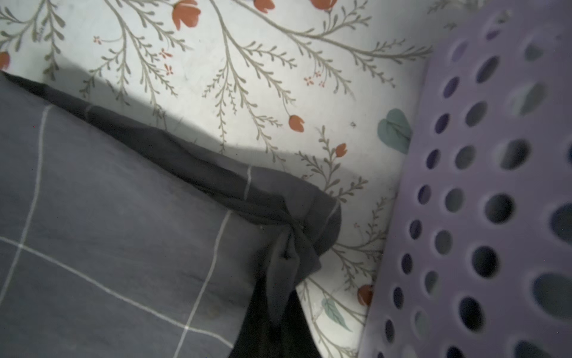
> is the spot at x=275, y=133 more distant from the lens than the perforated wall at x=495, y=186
yes
